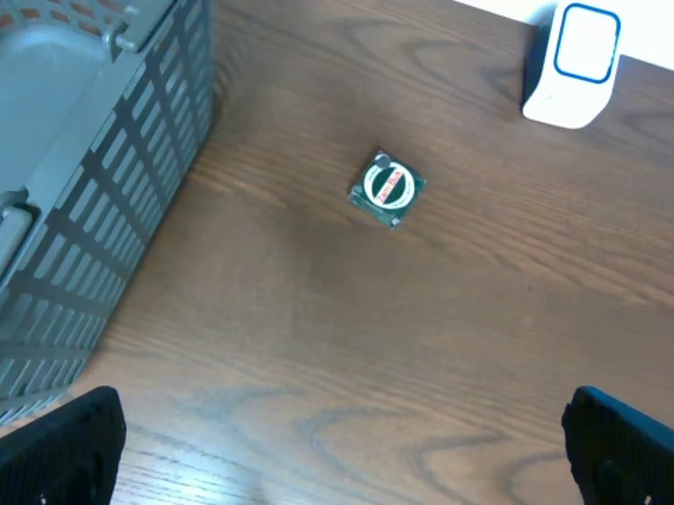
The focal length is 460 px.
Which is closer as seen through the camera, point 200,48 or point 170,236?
point 200,48

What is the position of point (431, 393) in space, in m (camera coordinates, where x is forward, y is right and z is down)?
(0.470, 0.098, 0.146)

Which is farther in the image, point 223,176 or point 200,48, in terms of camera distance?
point 223,176

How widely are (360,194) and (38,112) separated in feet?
1.123

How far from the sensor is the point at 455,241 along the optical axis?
516mm

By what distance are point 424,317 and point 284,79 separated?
1.048ft

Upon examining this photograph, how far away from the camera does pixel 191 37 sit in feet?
1.015

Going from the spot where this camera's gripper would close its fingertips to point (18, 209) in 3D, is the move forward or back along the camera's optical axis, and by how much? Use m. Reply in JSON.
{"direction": "forward", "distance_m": 0.093}

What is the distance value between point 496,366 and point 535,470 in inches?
4.32

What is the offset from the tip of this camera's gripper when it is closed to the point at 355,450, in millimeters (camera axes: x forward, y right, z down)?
(350, 19, 161)

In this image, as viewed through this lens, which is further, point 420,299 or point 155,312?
point 420,299

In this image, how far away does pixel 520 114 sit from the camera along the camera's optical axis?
571mm

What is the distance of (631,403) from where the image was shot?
49.4cm

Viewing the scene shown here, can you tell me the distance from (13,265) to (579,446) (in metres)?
0.216

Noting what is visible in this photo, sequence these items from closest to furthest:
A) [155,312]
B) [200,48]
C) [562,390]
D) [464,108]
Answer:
[200,48] < [155,312] < [562,390] < [464,108]

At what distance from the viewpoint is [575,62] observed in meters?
0.513

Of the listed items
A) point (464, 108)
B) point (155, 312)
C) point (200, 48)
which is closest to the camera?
point (200, 48)

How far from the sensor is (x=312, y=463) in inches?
17.20

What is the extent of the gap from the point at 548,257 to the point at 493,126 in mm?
173

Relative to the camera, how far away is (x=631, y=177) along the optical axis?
22.47 inches

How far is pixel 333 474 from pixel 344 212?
0.268m

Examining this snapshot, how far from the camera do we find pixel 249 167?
50.3 centimetres

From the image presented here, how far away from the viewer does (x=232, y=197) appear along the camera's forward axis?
0.492m

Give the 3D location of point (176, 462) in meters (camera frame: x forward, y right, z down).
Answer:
(0.421, -0.149, 0.195)

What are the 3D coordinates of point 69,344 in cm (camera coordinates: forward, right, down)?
(34.7, -20.4, 7.0)

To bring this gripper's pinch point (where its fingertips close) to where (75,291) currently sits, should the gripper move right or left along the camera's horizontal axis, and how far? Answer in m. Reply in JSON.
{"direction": "left", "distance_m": 0.176}

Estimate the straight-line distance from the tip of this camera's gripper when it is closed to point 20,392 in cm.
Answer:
29.3
